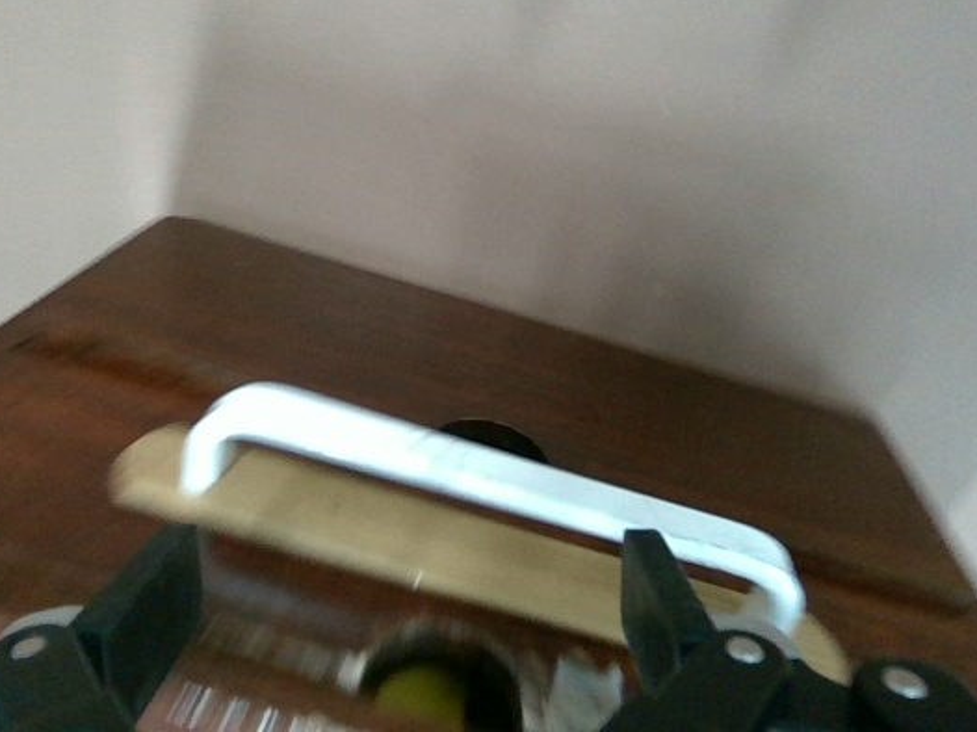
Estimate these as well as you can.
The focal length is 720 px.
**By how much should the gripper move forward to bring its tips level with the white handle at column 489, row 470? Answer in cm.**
~2.2 cm

